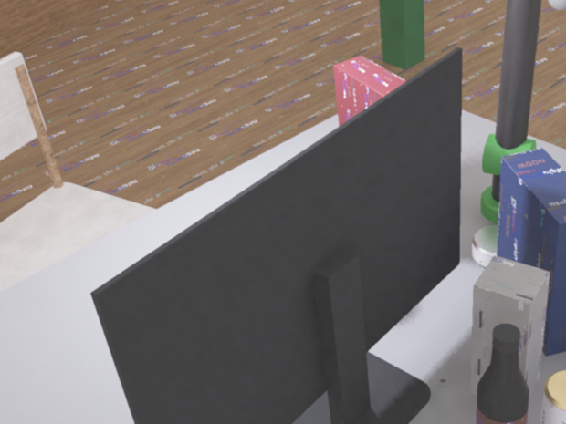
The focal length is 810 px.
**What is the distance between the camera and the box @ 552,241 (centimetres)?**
104.7

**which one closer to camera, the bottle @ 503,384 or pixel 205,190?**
bottle @ 503,384

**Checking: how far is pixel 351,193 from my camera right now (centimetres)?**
94.7

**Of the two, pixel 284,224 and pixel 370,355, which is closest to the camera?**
pixel 284,224

